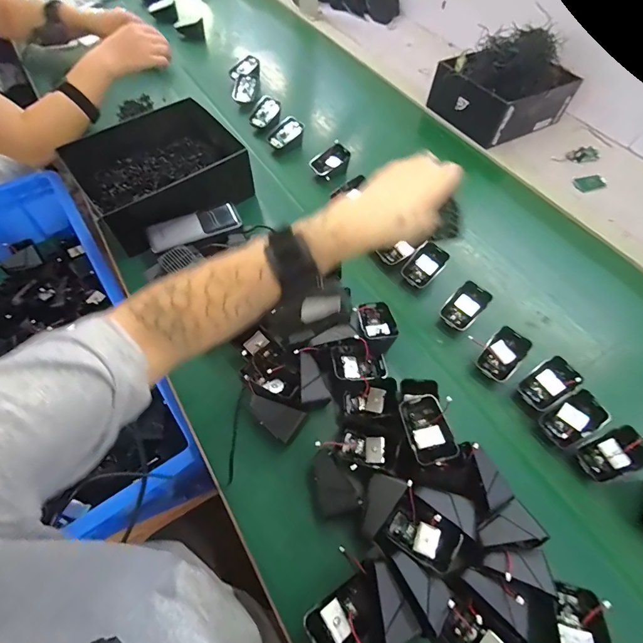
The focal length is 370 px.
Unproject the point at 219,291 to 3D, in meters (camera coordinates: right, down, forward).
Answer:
(-0.083, -0.024, 0.304)

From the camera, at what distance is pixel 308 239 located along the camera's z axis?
1.025 ft

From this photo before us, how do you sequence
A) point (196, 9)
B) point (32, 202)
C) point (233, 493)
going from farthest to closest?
1. point (196, 9)
2. point (32, 202)
3. point (233, 493)

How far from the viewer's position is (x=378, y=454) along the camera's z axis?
0.404 m

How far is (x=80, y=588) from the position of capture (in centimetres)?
24.8

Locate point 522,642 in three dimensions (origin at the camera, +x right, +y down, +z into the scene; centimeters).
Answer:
(17.1, 27.3, 31.7)

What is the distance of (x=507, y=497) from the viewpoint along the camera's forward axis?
0.374 m

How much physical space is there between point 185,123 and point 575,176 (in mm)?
737

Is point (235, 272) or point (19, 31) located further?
point (19, 31)

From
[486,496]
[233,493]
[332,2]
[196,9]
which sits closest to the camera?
[486,496]

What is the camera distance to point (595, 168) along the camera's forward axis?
2.423 feet

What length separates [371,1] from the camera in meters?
1.095

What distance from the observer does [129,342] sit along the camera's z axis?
27.8cm

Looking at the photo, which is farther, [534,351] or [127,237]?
[127,237]

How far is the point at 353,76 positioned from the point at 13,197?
1.062m

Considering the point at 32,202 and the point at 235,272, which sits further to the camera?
the point at 32,202

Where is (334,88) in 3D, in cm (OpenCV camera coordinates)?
(4.7, -80.6, 128.5)

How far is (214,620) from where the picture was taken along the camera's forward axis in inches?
15.18

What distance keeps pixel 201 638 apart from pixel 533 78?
0.969 meters

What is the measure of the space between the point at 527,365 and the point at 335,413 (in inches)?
9.70

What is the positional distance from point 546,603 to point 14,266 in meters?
0.933

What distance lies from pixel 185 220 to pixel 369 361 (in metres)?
0.328

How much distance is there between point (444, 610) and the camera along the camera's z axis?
1.068 ft
